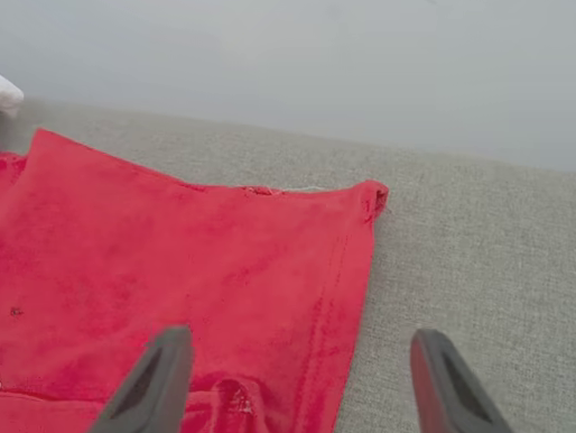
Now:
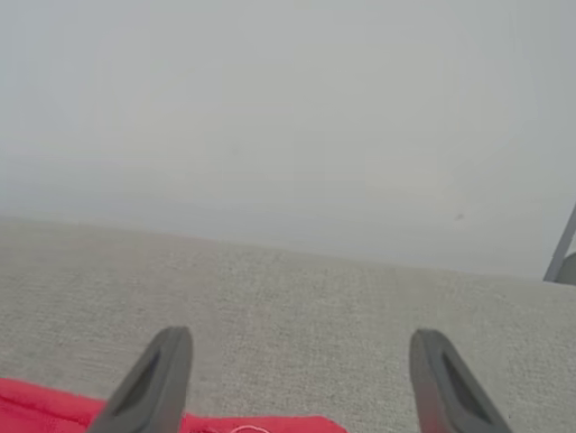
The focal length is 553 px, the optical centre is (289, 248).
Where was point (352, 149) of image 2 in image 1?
[472, 15]
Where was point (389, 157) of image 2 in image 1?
[518, 24]
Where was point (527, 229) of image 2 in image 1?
out of view
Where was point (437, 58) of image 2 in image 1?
out of view
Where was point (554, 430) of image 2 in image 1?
out of view
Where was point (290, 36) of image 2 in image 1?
out of view
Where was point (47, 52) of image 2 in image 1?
out of view
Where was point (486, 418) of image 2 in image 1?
on the gripper
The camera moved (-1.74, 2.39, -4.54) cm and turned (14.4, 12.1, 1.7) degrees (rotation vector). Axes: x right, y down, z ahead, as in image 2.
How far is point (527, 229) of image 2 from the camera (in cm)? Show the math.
In image 1: out of view, so can't triangulate
Depth by eye ~ 55.7 cm
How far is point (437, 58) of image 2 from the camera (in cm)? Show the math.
In image 1: out of view, so can't triangulate
Depth by eye ~ 47.0 cm
